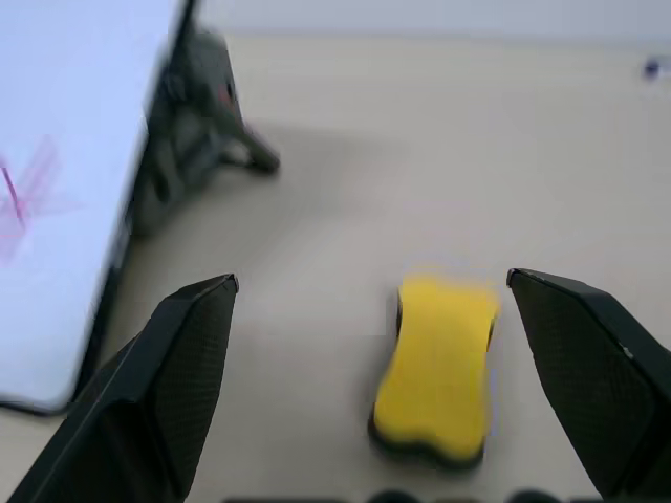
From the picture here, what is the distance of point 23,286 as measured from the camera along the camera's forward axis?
0.469 ft

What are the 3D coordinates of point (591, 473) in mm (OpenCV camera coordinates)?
(46, 39, 71)

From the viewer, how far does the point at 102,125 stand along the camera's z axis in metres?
0.152

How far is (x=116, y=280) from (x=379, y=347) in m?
0.101

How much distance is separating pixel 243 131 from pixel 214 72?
3.0 centimetres

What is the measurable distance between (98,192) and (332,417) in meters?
0.116

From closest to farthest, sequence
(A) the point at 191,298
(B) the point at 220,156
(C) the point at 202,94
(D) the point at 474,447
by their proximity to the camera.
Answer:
(A) the point at 191,298, (D) the point at 474,447, (C) the point at 202,94, (B) the point at 220,156

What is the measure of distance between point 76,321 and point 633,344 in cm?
15.3

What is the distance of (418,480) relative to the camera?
130mm

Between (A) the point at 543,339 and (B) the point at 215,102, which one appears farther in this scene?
(B) the point at 215,102

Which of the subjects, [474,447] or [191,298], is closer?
[191,298]

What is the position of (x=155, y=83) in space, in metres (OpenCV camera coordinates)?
(-0.064, -0.062, 0.152)

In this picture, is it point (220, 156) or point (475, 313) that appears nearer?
point (475, 313)

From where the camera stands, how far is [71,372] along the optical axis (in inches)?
5.31

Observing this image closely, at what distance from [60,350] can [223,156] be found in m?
0.157

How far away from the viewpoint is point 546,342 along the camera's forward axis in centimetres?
8.6

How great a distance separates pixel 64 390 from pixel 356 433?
0.098 meters

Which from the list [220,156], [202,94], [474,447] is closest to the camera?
[474,447]

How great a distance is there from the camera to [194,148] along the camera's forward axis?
216 millimetres

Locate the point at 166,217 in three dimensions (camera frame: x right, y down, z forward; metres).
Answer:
(-0.085, -0.018, 0.215)

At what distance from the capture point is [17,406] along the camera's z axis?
13.8 cm

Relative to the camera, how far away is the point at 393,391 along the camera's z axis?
0.444 ft

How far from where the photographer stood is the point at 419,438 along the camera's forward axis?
0.126m
